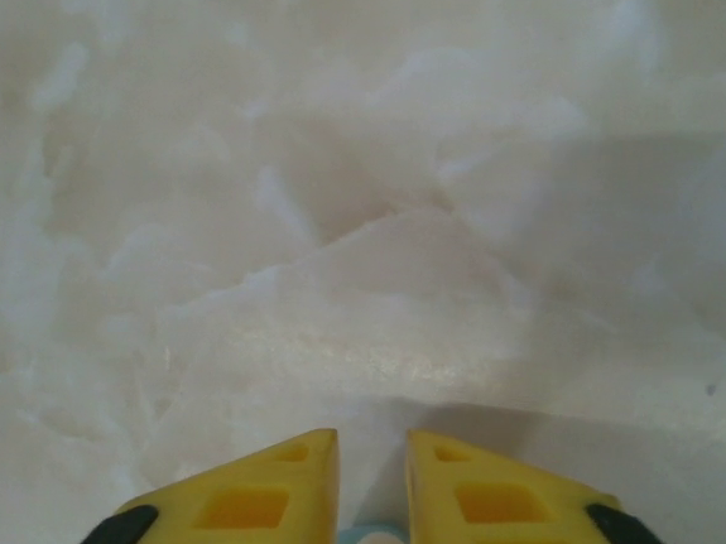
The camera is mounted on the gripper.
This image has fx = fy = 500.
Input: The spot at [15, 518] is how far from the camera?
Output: 14.2 centimeters
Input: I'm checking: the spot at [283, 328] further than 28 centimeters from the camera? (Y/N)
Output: N
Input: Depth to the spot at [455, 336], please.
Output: 10.6 centimeters
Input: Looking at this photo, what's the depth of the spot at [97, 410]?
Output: 13.6 centimeters
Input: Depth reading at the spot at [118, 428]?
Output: 13.3 centimeters
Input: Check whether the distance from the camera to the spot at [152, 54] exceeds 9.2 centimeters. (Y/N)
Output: Y
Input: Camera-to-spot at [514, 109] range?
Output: 10.6 centimeters
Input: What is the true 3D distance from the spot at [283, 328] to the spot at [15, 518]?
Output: 10.0 centimeters
